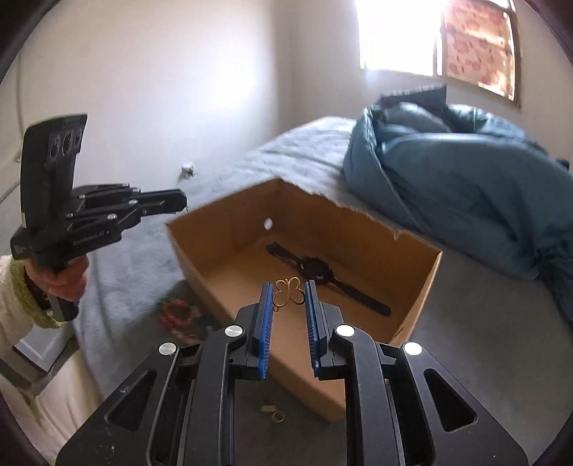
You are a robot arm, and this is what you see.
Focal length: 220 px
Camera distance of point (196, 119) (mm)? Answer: around 1237 mm
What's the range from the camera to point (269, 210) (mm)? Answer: around 406 mm
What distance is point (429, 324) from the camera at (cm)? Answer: around 26.4 cm
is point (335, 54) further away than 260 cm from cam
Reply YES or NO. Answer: NO
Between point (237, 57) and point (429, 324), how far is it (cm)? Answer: around 187.2 cm
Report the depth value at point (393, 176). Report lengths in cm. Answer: around 46.8 cm
